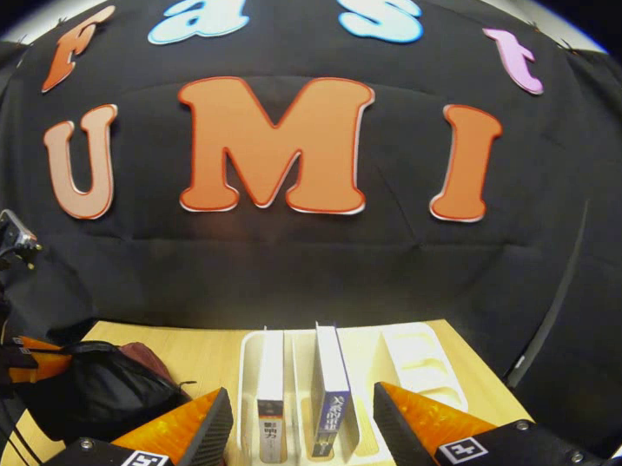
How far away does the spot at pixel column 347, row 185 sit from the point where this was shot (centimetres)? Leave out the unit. 52.9
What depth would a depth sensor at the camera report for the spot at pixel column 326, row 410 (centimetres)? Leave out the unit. 26.9
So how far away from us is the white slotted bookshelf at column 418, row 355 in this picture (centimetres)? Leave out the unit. 41.7
